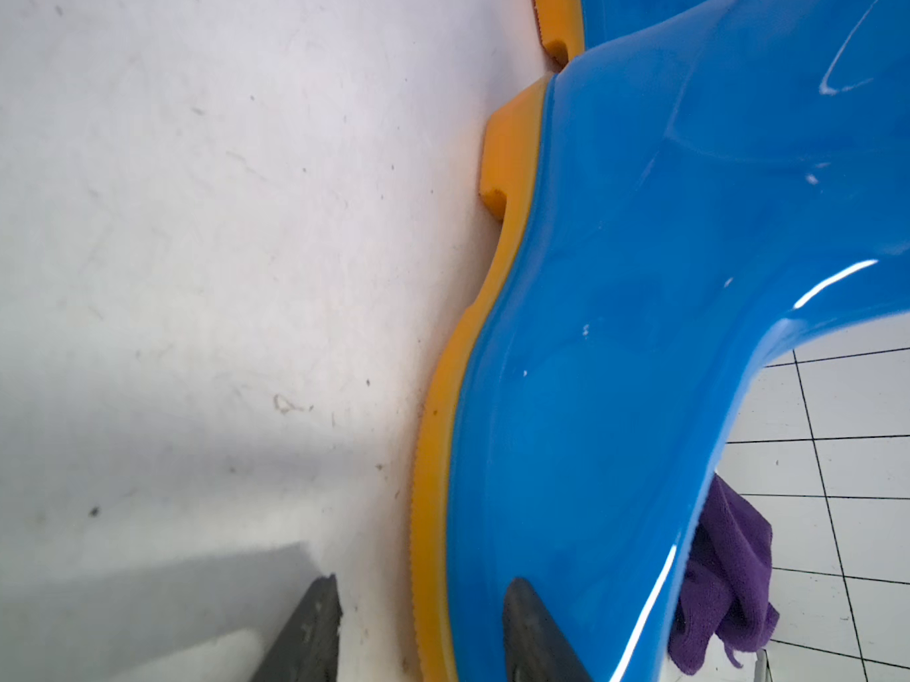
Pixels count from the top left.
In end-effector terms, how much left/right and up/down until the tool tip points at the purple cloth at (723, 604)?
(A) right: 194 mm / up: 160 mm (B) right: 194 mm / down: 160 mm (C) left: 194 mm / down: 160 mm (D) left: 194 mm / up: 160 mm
(B)

